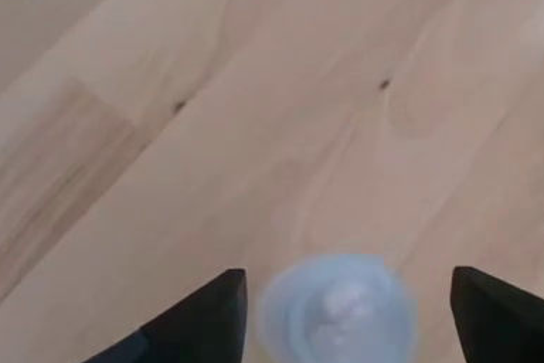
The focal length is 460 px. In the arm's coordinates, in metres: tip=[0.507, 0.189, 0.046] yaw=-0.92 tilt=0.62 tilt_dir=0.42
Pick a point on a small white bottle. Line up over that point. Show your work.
Small white bottle: at (336, 331)
Where the gripper would land: (323, 298)
Offset right in the image ≈ 0.004 m
Offset up in the image ≈ -0.011 m
Image right, in the arm's axes = (cos(yaw), sin(yaw)) = (cos(-0.92), sin(-0.92)) = (0.606, -0.796)
Image up, in the arm's axes = (-sin(yaw), cos(yaw)) = (0.796, 0.606)
Move = offset right * image right + offset up * image up = 0.004 * (0.606, -0.796) + (-0.011) * (0.796, 0.606) = (-0.006, -0.010) m
New position = tip + move = (0.507, 0.189) + (-0.006, -0.010) = (0.501, 0.179) m
Length of the move = sqrt((-0.006)^2 + (-0.010)^2) = 0.012 m
Lined up already (within 0.02 m)? 0.012 < 0.02, so yes
